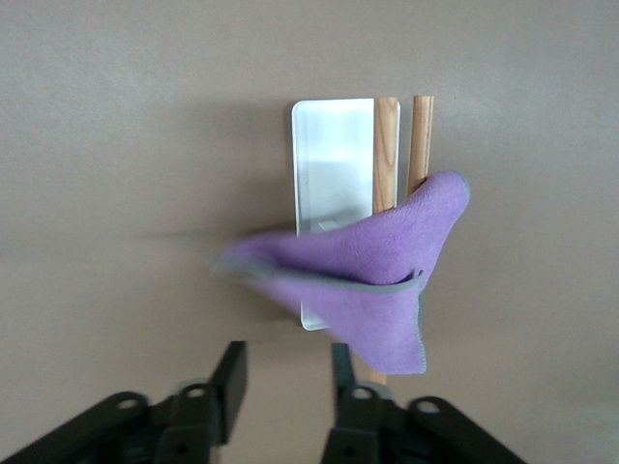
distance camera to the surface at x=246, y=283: 39.0 cm
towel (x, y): x=371, y=275
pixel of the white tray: x=333, y=170
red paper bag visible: NO
